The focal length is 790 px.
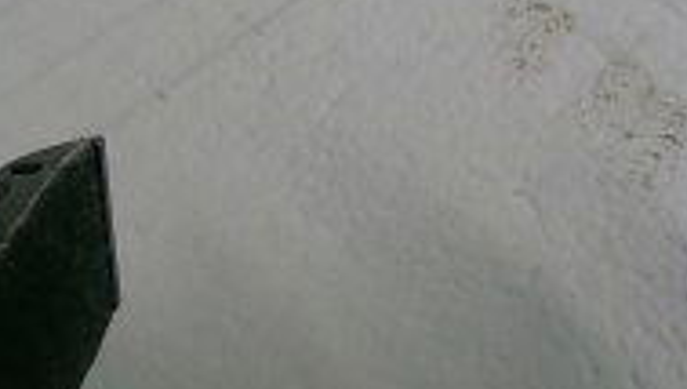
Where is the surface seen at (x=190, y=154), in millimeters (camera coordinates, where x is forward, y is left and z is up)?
(145, 28, 7)

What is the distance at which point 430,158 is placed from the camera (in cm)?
14.4

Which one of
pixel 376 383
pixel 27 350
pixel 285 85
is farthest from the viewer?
pixel 285 85

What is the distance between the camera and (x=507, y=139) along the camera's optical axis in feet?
0.479

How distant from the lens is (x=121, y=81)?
153mm

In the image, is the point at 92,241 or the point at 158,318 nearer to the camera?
the point at 92,241

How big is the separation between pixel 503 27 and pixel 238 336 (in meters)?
0.080

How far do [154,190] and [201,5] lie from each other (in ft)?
0.144

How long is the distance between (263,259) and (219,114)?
3.1cm

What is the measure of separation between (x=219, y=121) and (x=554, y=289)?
0.220 feet

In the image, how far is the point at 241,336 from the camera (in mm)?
129

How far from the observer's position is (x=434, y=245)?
0.136 metres

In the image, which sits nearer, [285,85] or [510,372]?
[510,372]

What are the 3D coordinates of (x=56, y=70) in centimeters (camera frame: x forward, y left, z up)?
(15.5, 5.7, 2.5)

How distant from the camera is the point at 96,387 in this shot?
126 mm

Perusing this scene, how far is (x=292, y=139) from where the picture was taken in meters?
0.147

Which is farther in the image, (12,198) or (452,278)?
(452,278)

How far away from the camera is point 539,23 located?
0.520 ft

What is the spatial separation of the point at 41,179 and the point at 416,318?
6.9cm

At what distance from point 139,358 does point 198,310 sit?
0.012 meters

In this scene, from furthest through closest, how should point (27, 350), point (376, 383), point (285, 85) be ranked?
1. point (285, 85)
2. point (376, 383)
3. point (27, 350)

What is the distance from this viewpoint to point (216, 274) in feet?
0.440

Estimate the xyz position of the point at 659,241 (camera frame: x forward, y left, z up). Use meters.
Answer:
(0.136, -0.054, -0.008)
